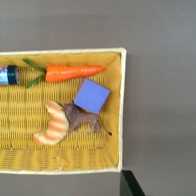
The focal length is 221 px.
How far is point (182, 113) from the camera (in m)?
0.56
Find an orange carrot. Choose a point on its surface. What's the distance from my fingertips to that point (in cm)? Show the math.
Where the fingertips would meet: at (57, 175), depth: about 16.4 cm
Orange carrot: at (73, 72), depth: about 52.4 cm
Ahead = object depth - fingertip depth = 52.4 - 16.4 = 36.0 cm
Right of the fingertips: about 1.2 cm
Down from the fingertips: about -11.4 cm
Distance = sqrt(ahead^2 + right^2 + down^2) = sqrt(36.0^2 + 1.2^2 + (-11.4)^2) = 37.8 cm
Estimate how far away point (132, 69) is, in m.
0.55
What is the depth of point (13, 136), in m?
0.58
